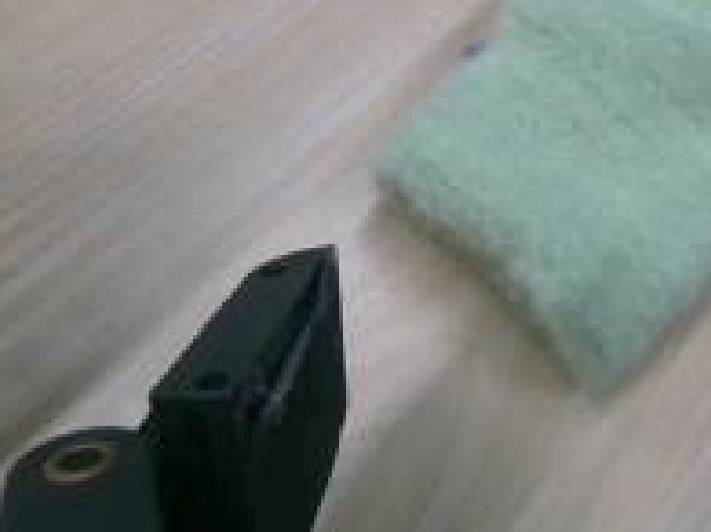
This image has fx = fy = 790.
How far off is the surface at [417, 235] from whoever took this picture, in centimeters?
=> The camera is 15.1 cm from the surface at [417, 235].
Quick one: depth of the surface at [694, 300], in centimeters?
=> Roughly 14.7 cm.
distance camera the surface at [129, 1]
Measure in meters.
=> I'd say 0.172 m.
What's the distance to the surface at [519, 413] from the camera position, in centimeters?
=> Looks like 13.7 cm.
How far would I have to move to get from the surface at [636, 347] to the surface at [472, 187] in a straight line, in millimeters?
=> About 43 mm, straight-line.
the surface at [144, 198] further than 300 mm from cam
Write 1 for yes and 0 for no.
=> 0
